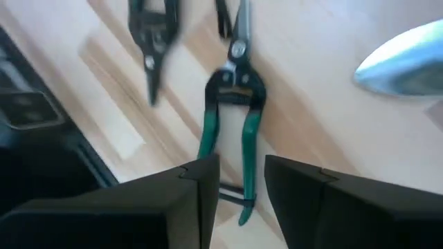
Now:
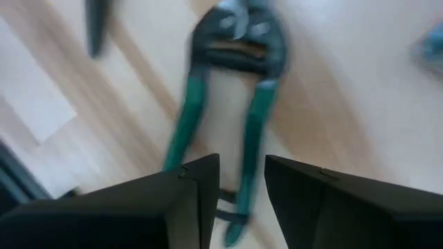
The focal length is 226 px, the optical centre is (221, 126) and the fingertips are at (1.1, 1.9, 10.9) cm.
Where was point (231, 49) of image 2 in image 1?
[232, 92]
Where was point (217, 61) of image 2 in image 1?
[224, 100]
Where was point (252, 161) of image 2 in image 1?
[251, 161]
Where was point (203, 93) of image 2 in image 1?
[217, 121]
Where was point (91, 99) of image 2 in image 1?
[153, 133]
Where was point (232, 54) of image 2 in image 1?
[232, 96]
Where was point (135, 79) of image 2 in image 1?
[177, 118]
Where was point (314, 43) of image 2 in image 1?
[286, 82]
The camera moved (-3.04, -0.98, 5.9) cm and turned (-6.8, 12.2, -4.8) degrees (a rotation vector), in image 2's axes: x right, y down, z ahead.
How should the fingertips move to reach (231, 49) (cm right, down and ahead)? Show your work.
Match in image 1: (232, 92)
Lens distortion: small
With the camera's turn undone = (232, 92) rotated by (6.8, -12.2, 4.8) degrees = (187, 62)
Shift in x = 187 - 231 = -44 px
Pixels from centre = 187 - 221 = -34 px
Depth = (focal length * move right - pixels from centre * move ahead) / shift = (226 * (-3.04) - (-34) * 5.9) / (-44) = (-687.04 - (-200.6)) / (-44) = -486.44 / (-44) = 11.1 cm
Right of the camera = (x - centre x) * depth / focal length = (231 - 221) * 11.1 / 226 = 0.5 cm
Down from the camera = (y - centre y) * depth / focal length = (49 - 126) * 11.1 / 226 = -3.8 cm
From the fingertips = (right, down, depth) - fingertips = (0.5, -3.8, 11.1) - (1.1, 1.9, 10.9) = (-0.6, -5.7, 0.2) cm
Between the fingers? no
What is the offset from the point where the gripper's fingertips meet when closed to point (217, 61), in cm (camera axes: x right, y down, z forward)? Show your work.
Match in image 1: (224, 100)
Lens distortion: small
With the camera's turn undone = (224, 100) rotated by (6.8, -12.2, 4.8) degrees = (178, 70)
Shift in x = 178 - 217 = -39 px
Pixels from centre = 178 - 221 = -43 px
Depth = (focal length * move right - pixels from centre * move ahead) / shift = (226 * (-3.04) - (-43) * 5.9) / (-39) = (-687.04 - (-253.7)) / (-39) = -433.34 / (-39) = 11.1 cm
Right of the camera = (x - centre x) * depth / focal length = (217 - 221) * 11.1 / 226 = -0.2 cm
Down from the camera = (y - centre y) * depth / focal length = (61 - 126) * 11.1 / 226 = -3.2 cm
From the fingertips = (right, down, depth) - fingertips = (-0.2, -3.2, 11.1) - (1.1, 1.9, 10.9) = (-1.3, -5.1, 0.2) cm
Between the fingers? no
